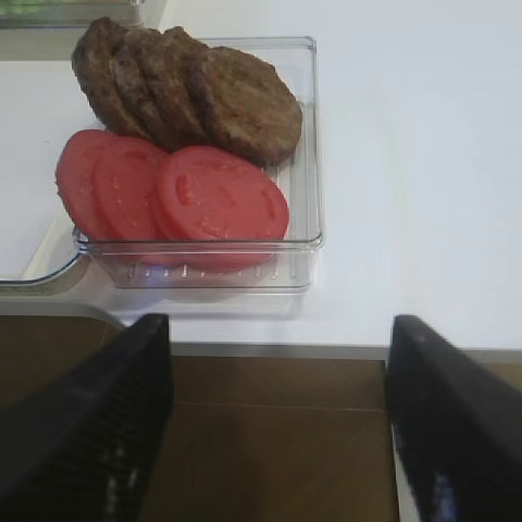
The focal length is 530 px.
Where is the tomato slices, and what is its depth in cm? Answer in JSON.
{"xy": [172, 193], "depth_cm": 30.2}
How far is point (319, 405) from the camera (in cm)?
114.0
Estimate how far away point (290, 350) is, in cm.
29.9
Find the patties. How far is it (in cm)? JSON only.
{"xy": [194, 89], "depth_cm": 33.5}
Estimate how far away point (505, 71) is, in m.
0.438
